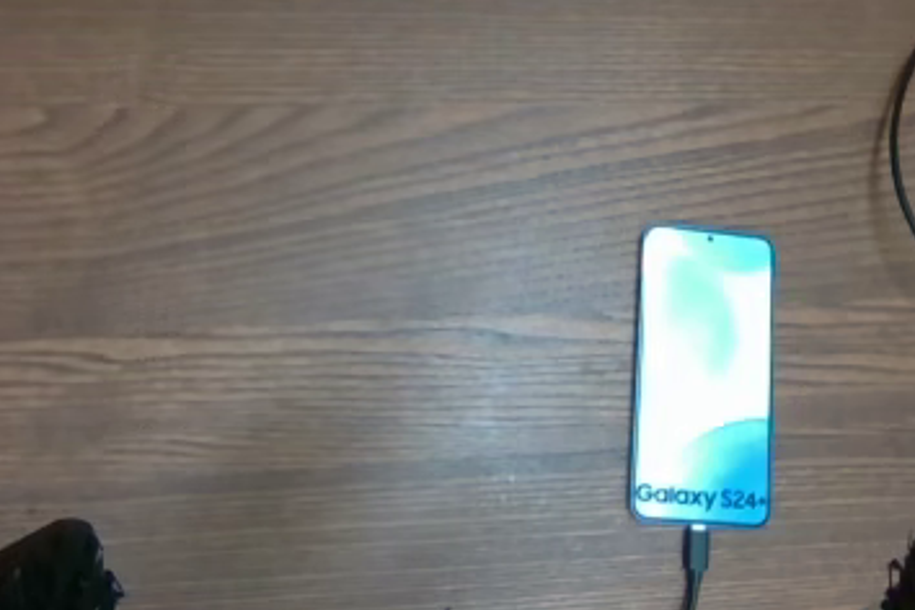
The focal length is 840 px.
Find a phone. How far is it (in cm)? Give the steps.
Position in the image: (704, 404)
Edges: (701, 522), (704, 230)
Size in the image = √((704 - 701)² + (522 - 230)²) = 292 px
Actual size ≈ 15.6 cm
Depth = focal length · actual size / size in the image = 840 · 15.6 / 292 = 44.9 cm
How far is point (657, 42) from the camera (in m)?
0.497
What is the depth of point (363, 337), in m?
0.437
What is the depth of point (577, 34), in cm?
49.1
